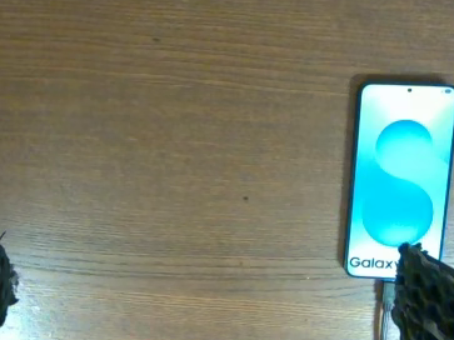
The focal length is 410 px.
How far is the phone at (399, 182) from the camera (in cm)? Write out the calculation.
Actual size ≈ 15.7 cm
Edges: (390, 277), (409, 84)
Size in pixels = √((409 − 390)² + (277 − 84)²) = 194 px
Distance = focal length × actual size / size in pixels = 410 × 15.7 / 194 = 33.2 cm
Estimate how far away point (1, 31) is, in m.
0.324
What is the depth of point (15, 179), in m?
0.338
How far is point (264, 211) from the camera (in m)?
0.334
